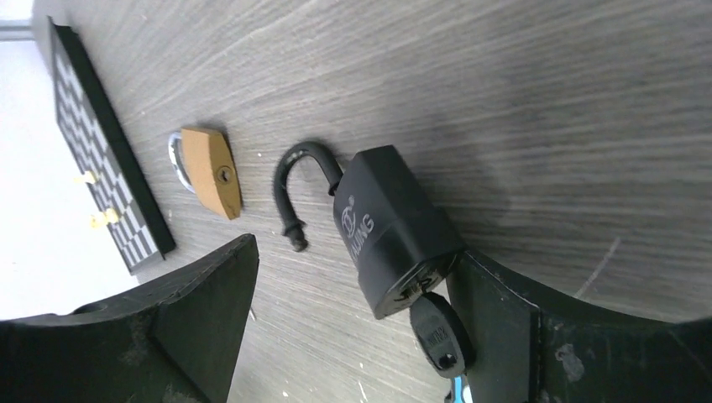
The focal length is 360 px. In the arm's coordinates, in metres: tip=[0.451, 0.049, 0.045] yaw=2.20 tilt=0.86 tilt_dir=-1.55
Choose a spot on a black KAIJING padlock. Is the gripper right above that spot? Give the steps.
Black KAIJING padlock: at (404, 243)
Spot straight below the gripper: (350, 243)
Error right in the image ≈ 0.033 m
Error up in the image ≈ 0.018 m
Image right, in the arm's axes = (cos(yaw), sin(yaw)) = (cos(2.20), sin(2.20)) = (-0.589, 0.808)
Image up, in the arm's axes = (-sin(yaw), cos(yaw)) = (-0.808, -0.589)
Move = error right × image right + error up × image up = 0.033 × (-0.589, 0.808) + 0.018 × (-0.808, -0.589) = (-0.034, 0.016) m
Target = tip + move = (0.451, 0.049) + (-0.034, 0.016) = (0.417, 0.065) m
Length of the move = √((-0.034)² + 0.016²) = 0.038 m
Lined up (within 0.02 m)? 0.038 ≥ 0.02, so no
